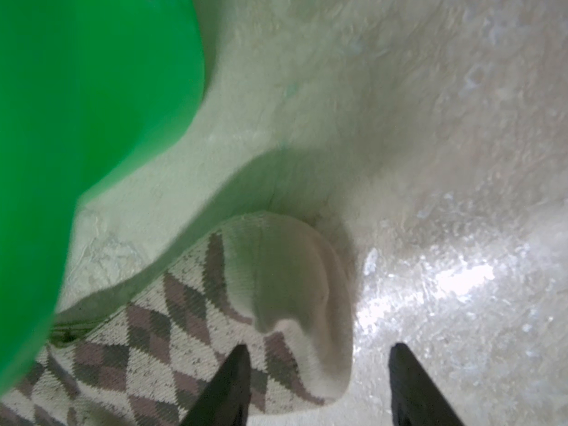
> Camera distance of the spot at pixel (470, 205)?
Somewhere near 0.107 m.
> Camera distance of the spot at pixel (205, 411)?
Somewhere near 0.074 m.
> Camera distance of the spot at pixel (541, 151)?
Somewhere near 0.094 m.
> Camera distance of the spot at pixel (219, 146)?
Somewhere near 0.130 m.
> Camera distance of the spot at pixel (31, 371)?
Somewhere near 0.191 m.
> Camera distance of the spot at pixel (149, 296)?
Somewhere near 0.153 m.
